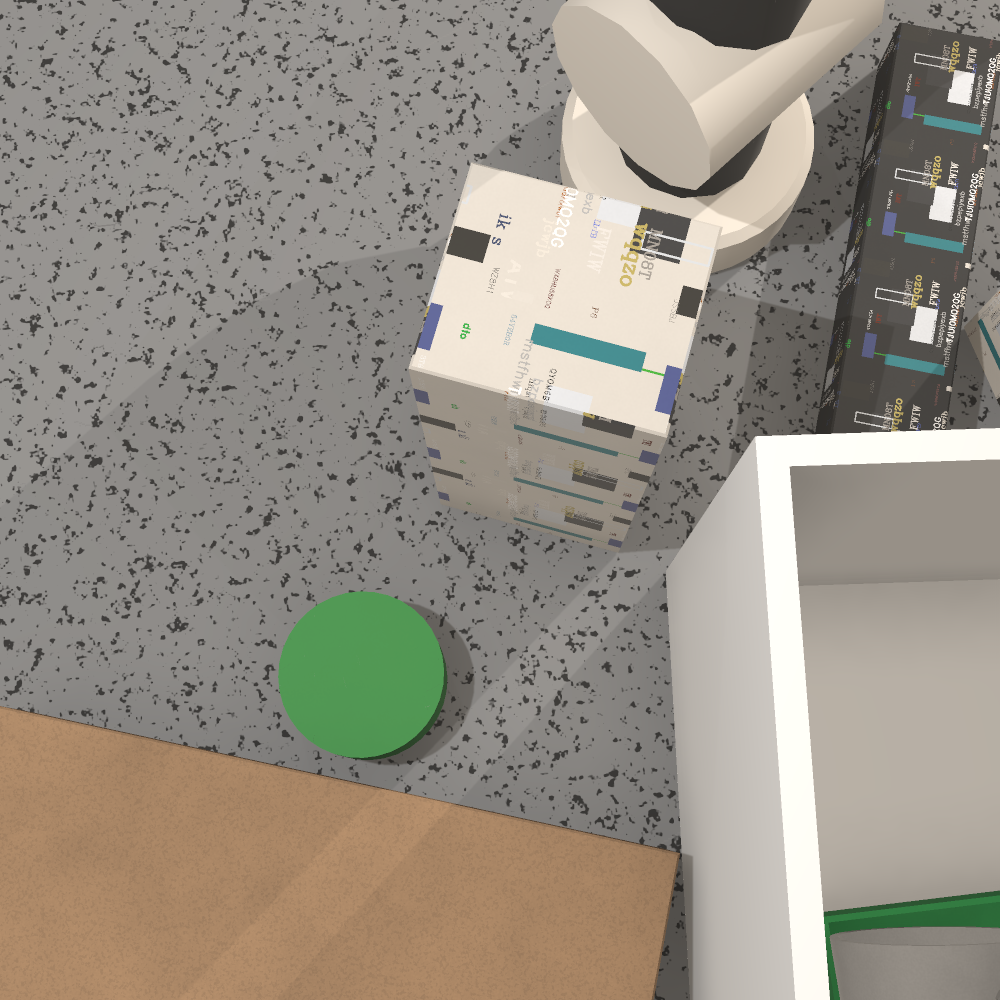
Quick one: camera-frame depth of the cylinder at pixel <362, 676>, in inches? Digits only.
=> 21.6
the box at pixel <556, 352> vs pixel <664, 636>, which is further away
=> pixel <664, 636>
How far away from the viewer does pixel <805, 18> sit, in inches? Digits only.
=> 18.8
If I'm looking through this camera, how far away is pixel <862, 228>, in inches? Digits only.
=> 22.9
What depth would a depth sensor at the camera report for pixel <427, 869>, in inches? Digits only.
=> 20.3
